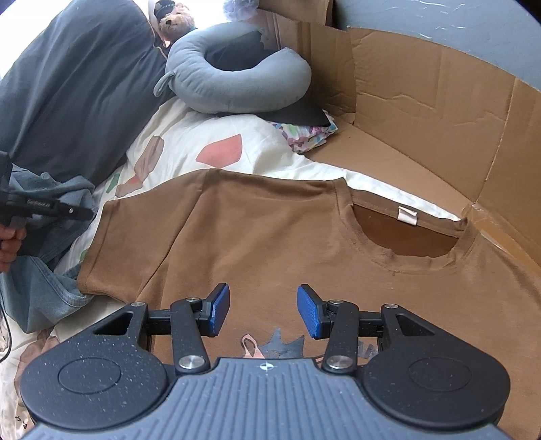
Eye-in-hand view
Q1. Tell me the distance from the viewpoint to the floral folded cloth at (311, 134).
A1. 43.6 cm

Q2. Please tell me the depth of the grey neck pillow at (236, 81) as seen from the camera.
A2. 37.0 cm

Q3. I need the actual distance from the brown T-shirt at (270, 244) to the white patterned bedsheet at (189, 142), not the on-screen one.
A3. 23.7 cm

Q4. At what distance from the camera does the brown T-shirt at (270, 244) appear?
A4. 29.5 cm

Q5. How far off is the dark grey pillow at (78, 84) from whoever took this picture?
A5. 33.9 cm

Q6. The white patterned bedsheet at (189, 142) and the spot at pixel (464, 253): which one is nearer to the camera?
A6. The spot at pixel (464, 253)

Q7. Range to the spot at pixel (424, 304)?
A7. 21.5 cm

